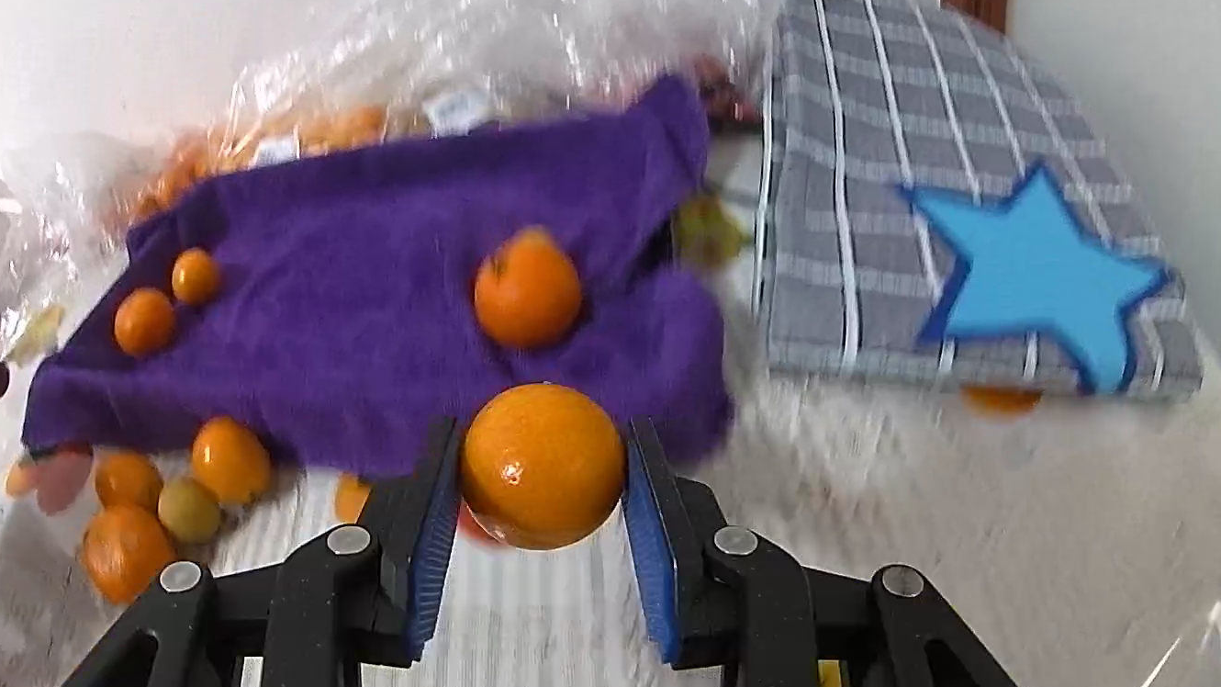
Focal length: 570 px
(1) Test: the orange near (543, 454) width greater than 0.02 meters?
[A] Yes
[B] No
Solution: A
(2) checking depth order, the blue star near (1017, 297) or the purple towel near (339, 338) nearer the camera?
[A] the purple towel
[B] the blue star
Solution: B
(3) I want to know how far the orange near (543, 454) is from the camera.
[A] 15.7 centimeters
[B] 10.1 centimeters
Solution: B
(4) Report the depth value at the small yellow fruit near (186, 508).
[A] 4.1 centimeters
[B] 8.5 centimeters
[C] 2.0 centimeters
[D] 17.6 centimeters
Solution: D
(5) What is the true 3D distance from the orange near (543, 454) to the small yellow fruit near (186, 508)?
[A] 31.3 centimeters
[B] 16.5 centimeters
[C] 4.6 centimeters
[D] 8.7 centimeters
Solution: B
